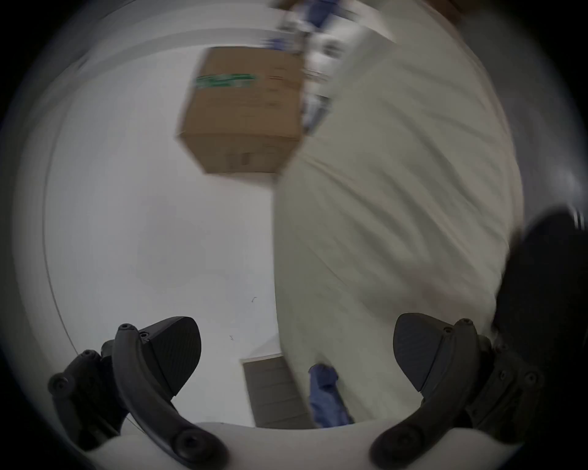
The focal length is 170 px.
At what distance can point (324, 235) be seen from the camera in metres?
0.42

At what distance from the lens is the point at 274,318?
130.5 cm

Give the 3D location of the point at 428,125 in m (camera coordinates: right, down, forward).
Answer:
(0.167, -0.136, 0.143)

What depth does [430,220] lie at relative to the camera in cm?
17.0

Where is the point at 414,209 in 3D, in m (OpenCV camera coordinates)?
(0.158, -0.033, 0.191)

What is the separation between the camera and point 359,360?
0.31 metres

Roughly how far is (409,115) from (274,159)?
2.597 ft

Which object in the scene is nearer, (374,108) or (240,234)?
(374,108)

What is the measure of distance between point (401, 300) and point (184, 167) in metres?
1.33

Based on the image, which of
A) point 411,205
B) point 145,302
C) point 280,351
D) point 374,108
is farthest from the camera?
point 280,351

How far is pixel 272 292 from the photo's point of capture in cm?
128.2

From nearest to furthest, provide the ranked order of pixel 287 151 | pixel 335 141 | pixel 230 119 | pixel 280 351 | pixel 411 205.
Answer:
1. pixel 411 205
2. pixel 335 141
3. pixel 230 119
4. pixel 287 151
5. pixel 280 351

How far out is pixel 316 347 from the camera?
0.54 m

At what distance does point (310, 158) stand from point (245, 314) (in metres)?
1.21

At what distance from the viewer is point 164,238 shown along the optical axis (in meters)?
0.98

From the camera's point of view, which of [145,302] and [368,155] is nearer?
[368,155]

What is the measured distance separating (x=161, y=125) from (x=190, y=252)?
991mm

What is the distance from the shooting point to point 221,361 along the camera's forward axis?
1164 millimetres

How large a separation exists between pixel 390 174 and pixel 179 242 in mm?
1233

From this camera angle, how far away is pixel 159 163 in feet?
3.01

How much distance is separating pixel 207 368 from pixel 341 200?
1.70 metres

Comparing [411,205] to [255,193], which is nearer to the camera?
[411,205]

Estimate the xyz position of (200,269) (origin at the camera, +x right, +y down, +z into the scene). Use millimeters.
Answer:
(-650, 238, 1092)
